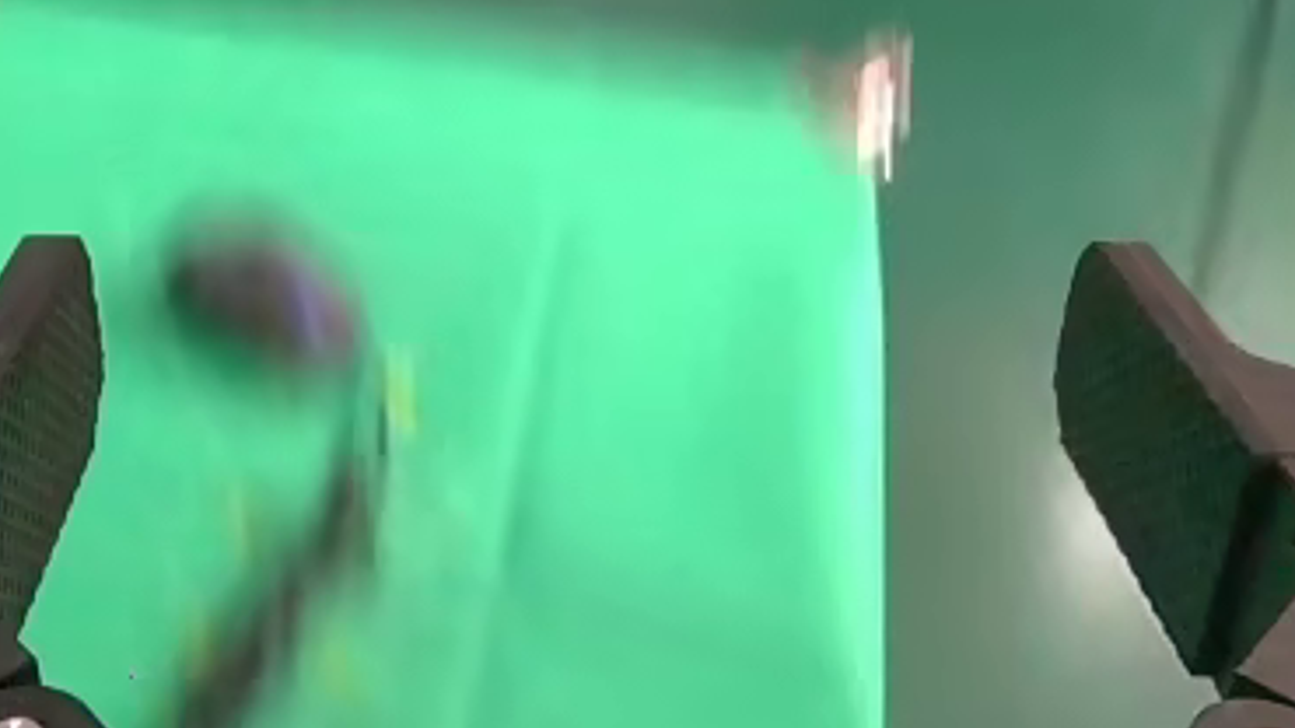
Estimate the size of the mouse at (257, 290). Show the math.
Real size ≈ 9.1 cm
Opposite edges: (173, 252), (358, 336)
Apparent size = sqrt((358 - 173)^2 + (336 - 252)^2) = 203 px
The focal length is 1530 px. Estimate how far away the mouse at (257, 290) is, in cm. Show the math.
Depth = focal length * real size / apparent size = 1530 * 9.1 / 203 = 68.6 cm
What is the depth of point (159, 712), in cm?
52.3
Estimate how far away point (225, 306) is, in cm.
63.8
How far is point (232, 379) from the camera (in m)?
0.619
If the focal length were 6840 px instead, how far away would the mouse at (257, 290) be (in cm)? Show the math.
Depth = focal length * real size / apparent size = 6840 * 9.1 / 203 = 306.6 cm
